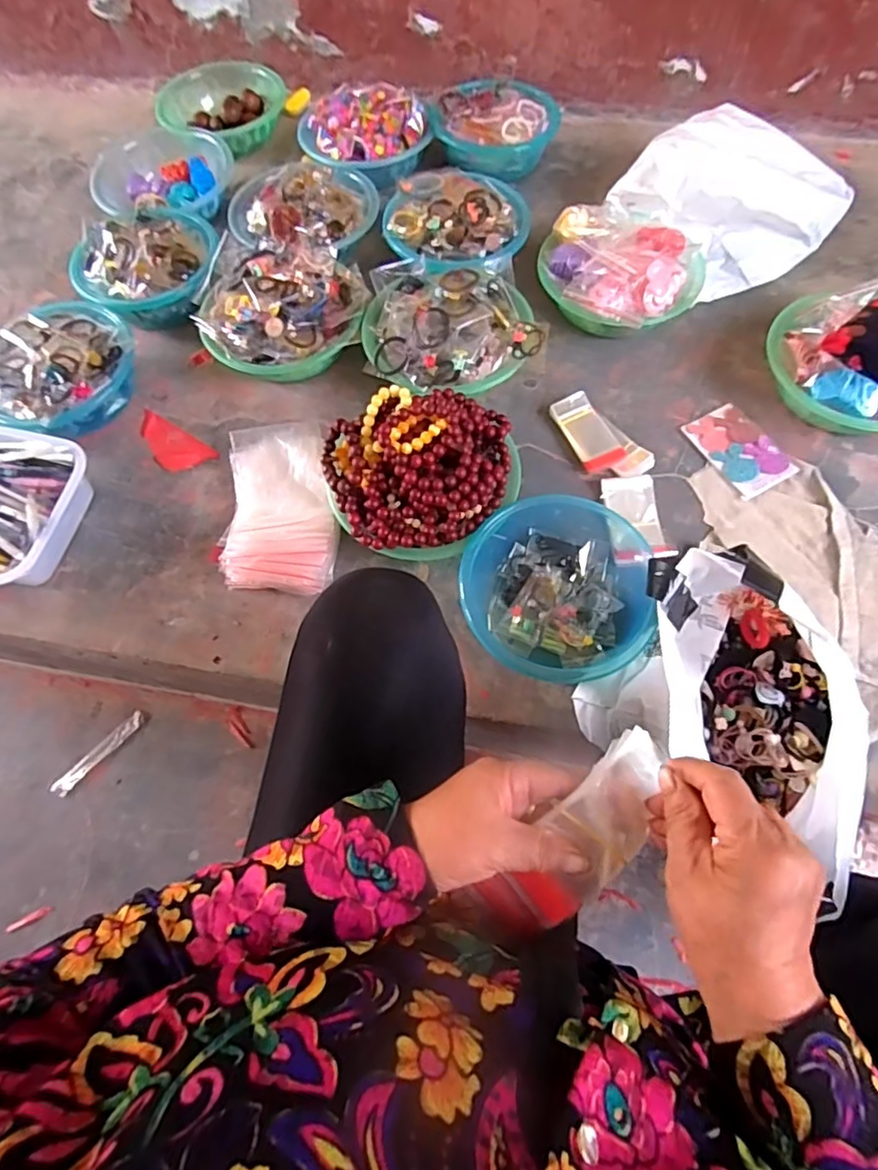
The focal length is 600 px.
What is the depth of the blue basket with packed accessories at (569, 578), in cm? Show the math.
Edges: (458, 599), (654, 600)
Real size ~ 23.4 cm
Size in pixels = sqrt((654 - 458)**2 + (600 - 599)**2) = 196 px
Distance = focal length * real size / size in pixels = 600 * 23.4 / 196 = 71.6 cm
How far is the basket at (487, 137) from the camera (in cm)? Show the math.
Edges: (429, 117), (561, 117)
Real size ~ 23.7 cm
Size in pixels = 561 - 429 = 132 px
Distance = focal length * real size / size in pixels = 600 * 23.7 / 132 = 107.7 cm
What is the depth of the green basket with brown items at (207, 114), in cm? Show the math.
Edges: (153, 107), (284, 107)
Real size ~ 24.9 cm
Size in pixels = 284 - 153 = 131 px
Distance = focal length * real size / size in pixels = 600 * 24.9 / 131 = 114.0 cm
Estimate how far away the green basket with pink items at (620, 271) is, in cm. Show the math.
Edges: (536, 270), (705, 270)
Real size ~ 25.6 cm
Size in pixels = 705 - 536 = 169 px
Distance = focal length * real size / size in pixels = 600 * 25.6 / 169 = 90.9 cm
